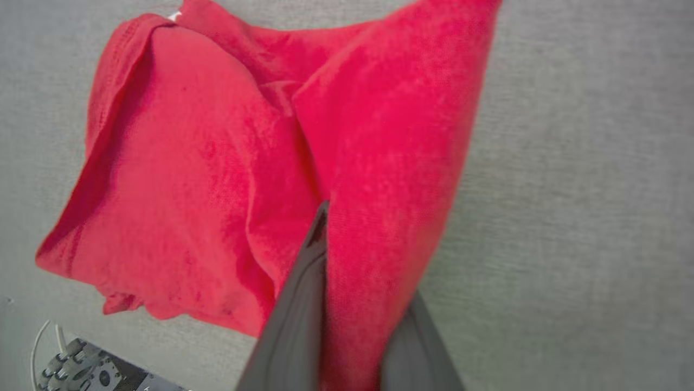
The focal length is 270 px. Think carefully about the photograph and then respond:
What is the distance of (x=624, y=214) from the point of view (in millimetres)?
115

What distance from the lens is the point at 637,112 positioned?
0.12 metres

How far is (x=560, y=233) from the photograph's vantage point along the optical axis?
4.73 inches

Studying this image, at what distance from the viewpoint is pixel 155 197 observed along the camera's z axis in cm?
16.8

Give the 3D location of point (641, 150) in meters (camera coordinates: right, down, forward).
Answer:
(0.136, -0.020, 0.115)

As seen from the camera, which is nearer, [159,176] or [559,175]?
[559,175]

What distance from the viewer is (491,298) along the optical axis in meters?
0.13

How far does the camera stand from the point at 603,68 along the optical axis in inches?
4.74

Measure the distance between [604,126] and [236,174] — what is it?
184 millimetres

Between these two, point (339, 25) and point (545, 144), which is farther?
point (339, 25)

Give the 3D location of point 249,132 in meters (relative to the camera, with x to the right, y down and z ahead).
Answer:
(-0.048, -0.031, 0.133)

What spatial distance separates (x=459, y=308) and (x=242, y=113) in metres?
0.15

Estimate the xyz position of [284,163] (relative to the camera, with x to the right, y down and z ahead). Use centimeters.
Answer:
(-3.1, -1.5, 13.2)

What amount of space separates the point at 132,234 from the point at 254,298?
0.331ft

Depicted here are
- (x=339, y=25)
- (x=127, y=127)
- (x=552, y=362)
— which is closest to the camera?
(x=552, y=362)

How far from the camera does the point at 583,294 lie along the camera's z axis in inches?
4.61

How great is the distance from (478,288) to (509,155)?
6.6 centimetres

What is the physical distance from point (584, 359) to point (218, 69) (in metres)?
0.23

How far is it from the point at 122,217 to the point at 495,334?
23.4cm

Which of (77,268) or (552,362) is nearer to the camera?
(552,362)

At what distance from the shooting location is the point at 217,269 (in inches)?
5.92

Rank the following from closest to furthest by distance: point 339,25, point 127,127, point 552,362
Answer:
point 552,362
point 339,25
point 127,127

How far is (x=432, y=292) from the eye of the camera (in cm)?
13.1
